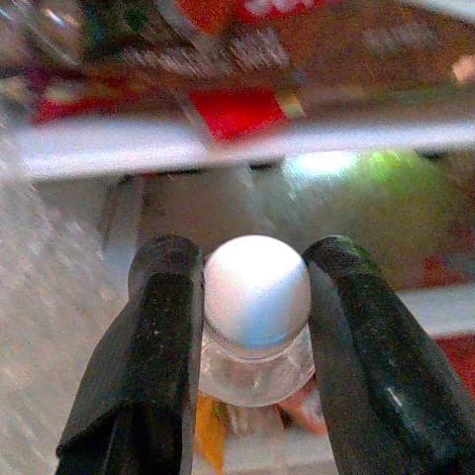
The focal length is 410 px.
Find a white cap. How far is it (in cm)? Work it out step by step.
Location: (255, 276)
Edges: (256, 235), (258, 357)
Size in the image = √((258 - 256)² + (357 - 235)²) = 122 px
Real size ≈ 2.8 cm
Depth = focal length · real size / size in the image = 410 · 2.8 / 122 = 9.4 cm
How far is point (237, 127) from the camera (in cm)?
15.6
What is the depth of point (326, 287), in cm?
8.2
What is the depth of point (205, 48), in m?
0.15
